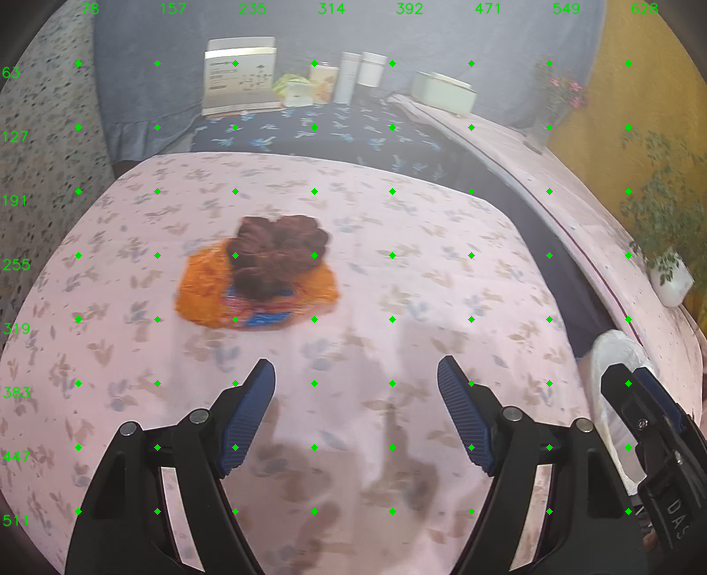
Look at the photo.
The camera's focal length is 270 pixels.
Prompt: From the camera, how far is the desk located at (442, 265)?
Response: about 28.7 cm

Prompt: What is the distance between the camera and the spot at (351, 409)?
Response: about 17.4 cm

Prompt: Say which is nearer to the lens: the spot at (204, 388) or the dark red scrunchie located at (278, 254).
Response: the spot at (204, 388)

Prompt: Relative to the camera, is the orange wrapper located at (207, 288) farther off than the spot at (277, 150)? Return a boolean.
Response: false

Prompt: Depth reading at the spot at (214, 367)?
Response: about 17.1 cm

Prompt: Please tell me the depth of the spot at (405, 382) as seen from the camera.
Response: about 19.5 cm

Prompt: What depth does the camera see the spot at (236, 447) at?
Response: about 6.8 cm

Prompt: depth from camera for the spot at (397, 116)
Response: about 79.3 cm

